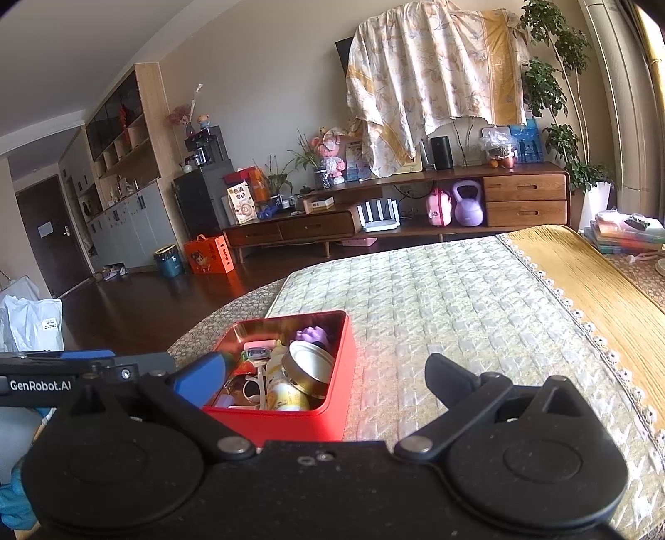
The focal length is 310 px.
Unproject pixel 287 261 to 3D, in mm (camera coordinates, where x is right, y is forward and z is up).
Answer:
(-296, 2330, 168)

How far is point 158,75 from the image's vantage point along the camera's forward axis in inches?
93.20

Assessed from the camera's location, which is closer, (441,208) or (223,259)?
(441,208)

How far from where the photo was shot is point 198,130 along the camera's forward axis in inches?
97.52

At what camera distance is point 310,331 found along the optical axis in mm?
406

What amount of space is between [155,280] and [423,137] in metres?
2.897

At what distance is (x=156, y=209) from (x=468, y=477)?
3.384 meters

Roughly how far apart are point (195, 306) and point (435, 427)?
7.312 feet

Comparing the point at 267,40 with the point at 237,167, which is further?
the point at 237,167

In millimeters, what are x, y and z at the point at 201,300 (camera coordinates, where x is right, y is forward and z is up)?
(-913, 2134, -125)

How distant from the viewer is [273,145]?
7.510 ft

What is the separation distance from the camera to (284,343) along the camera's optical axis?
1.533 ft

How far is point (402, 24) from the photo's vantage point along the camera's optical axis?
4.453 ft

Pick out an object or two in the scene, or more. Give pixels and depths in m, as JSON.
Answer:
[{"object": "red tin", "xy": [291, 424], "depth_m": 0.275}, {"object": "round can", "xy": [310, 372], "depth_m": 0.331}]

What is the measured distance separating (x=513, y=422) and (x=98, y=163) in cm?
474.2

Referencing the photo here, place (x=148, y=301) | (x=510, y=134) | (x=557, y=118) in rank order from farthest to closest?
1. (x=148, y=301)
2. (x=510, y=134)
3. (x=557, y=118)

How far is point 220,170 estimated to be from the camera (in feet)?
8.021

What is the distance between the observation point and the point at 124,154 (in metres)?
2.817
